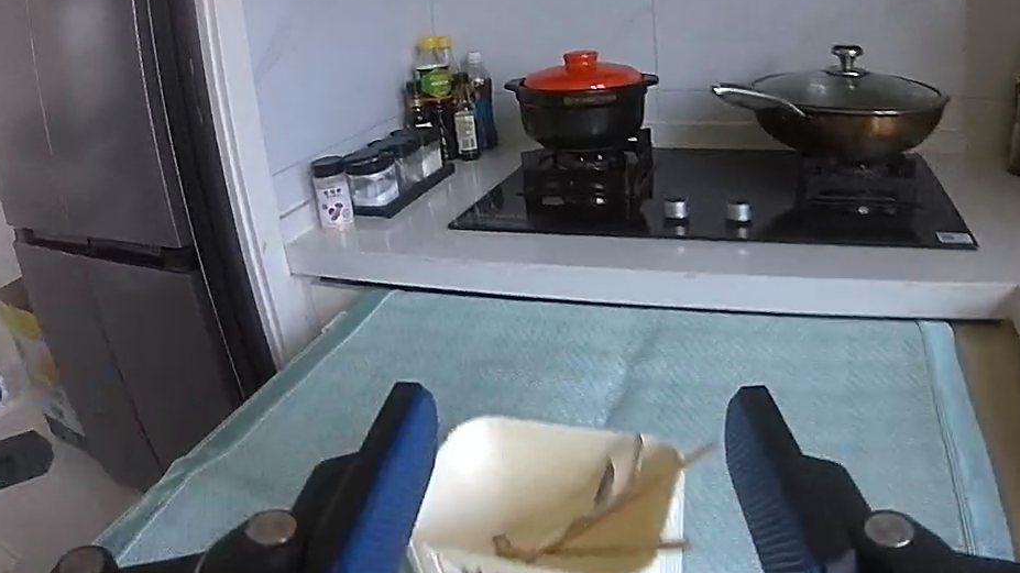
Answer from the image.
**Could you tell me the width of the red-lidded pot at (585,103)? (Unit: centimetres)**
21.6 centimetres

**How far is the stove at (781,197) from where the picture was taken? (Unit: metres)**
1.021 metres

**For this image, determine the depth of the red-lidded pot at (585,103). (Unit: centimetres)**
103.2 centimetres

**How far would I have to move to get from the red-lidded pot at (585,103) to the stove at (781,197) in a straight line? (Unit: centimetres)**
33.7 centimetres

